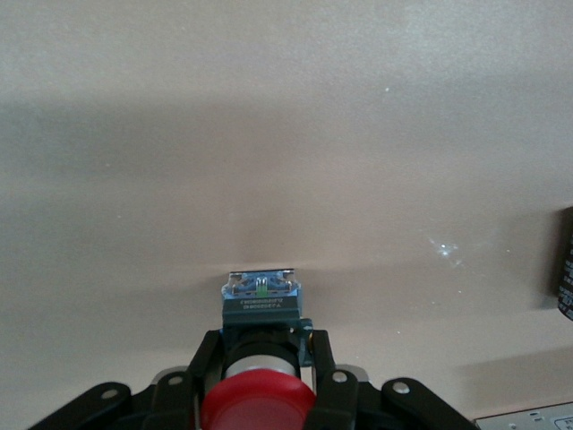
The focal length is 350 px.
The point at (374, 294) and the red button at (258, 404): which is further from the camera? Reply in plain English. Answer: The point at (374, 294) is deeper.
nearer the camera? the point at (82, 41) or the point at (455, 344)
Reply in plain English. Answer: The point at (82, 41) is nearer the lens.
Identify whichever of the point at (57, 373) and the point at (495, 73) lies farther from the camera. Reply in plain English. Answer: Looks like the point at (57, 373).
From the camera, how far is the point at (398, 179)? Reply in plain English. Answer: Looks like 0.163 meters.
Can you measure the point at (82, 41) to the red button at (258, 404)? Reply in plain English. Answer: Around 0.144 meters, point to point.
